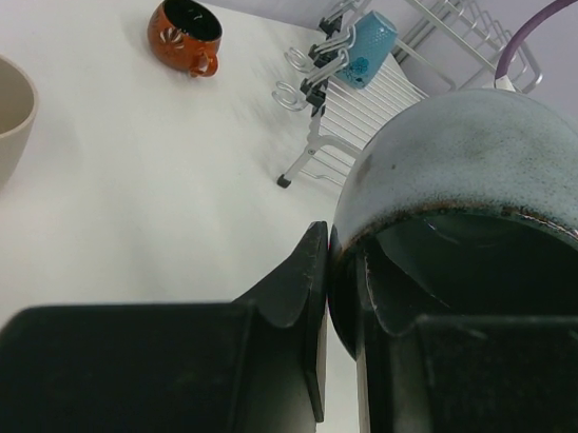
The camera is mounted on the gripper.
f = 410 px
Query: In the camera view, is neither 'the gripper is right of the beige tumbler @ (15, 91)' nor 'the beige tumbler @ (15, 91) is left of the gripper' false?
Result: yes
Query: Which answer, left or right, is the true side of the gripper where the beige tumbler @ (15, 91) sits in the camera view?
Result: left
